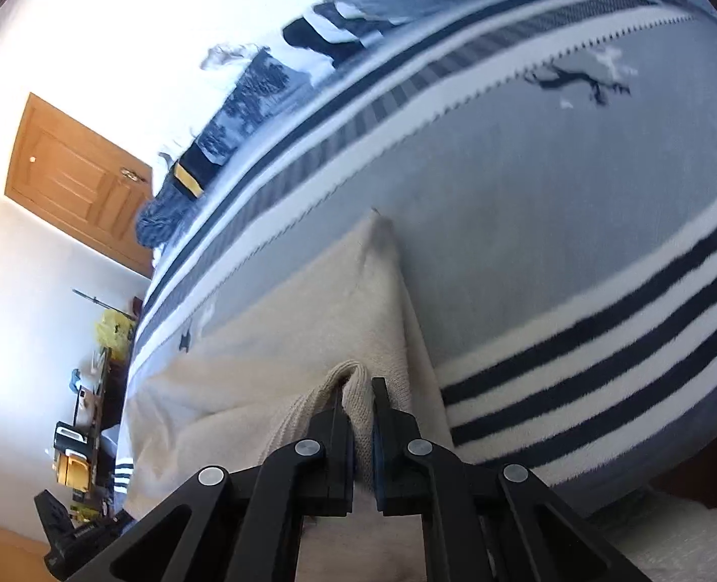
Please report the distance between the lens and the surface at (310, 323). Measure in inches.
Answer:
8.4 in
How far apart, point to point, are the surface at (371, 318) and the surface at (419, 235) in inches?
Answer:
3.5 in
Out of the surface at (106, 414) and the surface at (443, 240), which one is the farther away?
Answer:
the surface at (106, 414)
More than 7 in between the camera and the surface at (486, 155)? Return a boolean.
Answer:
true
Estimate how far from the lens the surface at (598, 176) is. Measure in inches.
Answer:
5.9 in
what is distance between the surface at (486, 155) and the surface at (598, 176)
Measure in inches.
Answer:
3.7 in
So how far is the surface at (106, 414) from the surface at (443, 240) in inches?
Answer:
72.7 in
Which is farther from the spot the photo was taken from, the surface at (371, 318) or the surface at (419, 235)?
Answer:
the surface at (419, 235)
